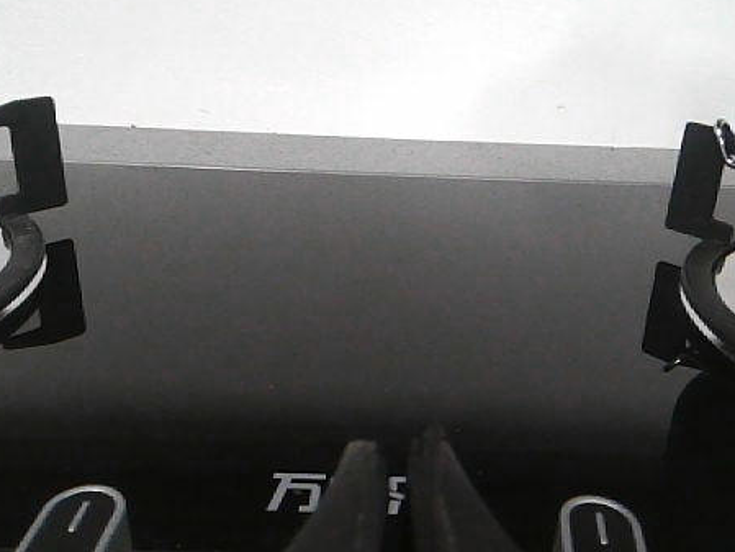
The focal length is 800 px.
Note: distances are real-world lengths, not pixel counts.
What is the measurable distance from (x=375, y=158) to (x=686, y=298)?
0.242m

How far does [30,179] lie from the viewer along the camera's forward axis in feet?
1.203

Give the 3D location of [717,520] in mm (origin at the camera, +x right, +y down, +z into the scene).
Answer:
(96, 66, 219)

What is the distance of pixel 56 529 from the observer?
15.3 cm

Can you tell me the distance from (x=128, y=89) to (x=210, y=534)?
0.402 m

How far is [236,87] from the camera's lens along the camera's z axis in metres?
0.543

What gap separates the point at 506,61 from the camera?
530 mm

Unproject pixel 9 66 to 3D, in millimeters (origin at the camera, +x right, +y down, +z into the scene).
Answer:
(-234, -137, 542)

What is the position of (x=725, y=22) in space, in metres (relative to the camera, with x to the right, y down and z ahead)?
(0.230, -0.163, 0.512)

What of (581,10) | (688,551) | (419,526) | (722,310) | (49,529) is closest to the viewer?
(419,526)

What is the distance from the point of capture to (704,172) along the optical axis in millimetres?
350

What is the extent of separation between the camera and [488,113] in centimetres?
54.5

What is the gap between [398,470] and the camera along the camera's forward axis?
0.777ft

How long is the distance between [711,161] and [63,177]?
28.9 centimetres

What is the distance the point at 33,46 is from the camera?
0.536 metres

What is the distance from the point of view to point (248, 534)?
21.2 cm

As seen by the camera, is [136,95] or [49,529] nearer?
[49,529]

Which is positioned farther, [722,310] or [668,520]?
[722,310]

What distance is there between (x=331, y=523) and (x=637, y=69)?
1.664 feet

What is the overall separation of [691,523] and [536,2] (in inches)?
15.06

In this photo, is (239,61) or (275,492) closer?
(275,492)

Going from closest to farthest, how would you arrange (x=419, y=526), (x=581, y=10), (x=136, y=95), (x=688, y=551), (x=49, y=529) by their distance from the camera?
(x=419, y=526)
(x=49, y=529)
(x=688, y=551)
(x=581, y=10)
(x=136, y=95)
